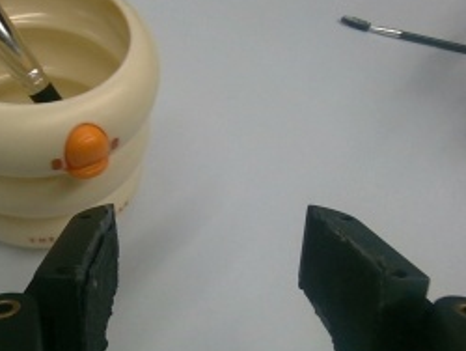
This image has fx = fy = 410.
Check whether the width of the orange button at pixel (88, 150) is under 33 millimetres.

yep

